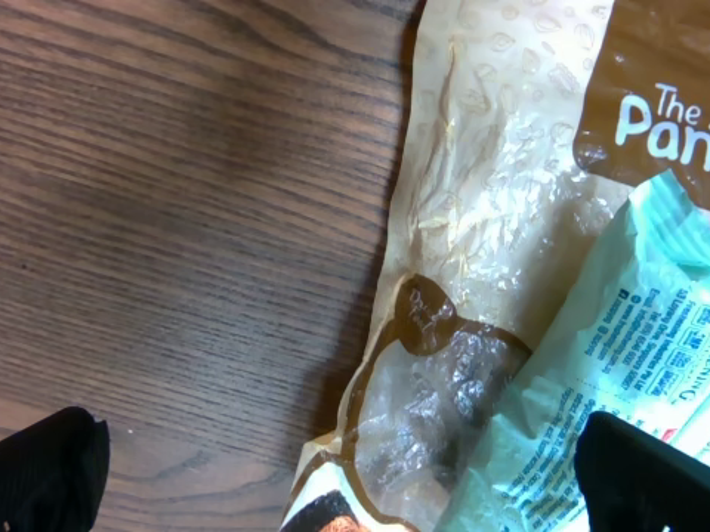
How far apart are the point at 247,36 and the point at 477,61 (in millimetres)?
63

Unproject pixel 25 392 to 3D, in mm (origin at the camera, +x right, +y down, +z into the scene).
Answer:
(-124, 48, 172)

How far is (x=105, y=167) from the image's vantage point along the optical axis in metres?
0.145

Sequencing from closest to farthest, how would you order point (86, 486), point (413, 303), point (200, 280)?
1. point (86, 486)
2. point (413, 303)
3. point (200, 280)

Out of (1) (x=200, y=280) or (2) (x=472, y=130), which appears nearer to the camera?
(2) (x=472, y=130)

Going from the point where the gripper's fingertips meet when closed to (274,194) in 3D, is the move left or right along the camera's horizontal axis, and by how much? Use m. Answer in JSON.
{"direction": "left", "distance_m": 0.019}

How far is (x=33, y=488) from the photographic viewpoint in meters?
0.073

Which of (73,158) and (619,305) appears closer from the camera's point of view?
(619,305)

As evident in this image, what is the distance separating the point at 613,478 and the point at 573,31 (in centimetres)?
10.0

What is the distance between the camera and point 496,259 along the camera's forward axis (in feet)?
0.410

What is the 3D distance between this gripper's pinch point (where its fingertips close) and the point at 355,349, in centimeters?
7.2

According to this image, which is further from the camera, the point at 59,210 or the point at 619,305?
the point at 59,210

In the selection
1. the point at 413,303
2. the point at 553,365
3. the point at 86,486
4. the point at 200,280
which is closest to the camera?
the point at 86,486

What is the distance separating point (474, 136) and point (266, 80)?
0.200 ft

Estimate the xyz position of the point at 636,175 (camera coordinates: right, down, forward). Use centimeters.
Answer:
(6.7, -2.2, 11.8)

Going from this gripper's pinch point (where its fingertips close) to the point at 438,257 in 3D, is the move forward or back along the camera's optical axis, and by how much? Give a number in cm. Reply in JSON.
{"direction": "forward", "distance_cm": 3.3}

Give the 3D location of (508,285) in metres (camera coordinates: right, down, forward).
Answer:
(0.039, 0.005, 0.126)

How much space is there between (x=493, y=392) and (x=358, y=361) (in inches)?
1.97

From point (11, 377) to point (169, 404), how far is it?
0.196 feet

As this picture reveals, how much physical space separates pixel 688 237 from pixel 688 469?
0.158 feet

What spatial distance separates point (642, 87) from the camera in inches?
4.72

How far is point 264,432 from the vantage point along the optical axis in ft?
0.586

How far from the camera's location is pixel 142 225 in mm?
151

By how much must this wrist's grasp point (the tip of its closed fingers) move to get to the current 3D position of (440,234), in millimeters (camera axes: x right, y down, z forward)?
(28, -42, 32)

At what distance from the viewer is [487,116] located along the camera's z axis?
0.391 feet

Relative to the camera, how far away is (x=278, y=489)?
0.188 m

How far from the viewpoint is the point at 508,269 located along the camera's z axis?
4.94 inches
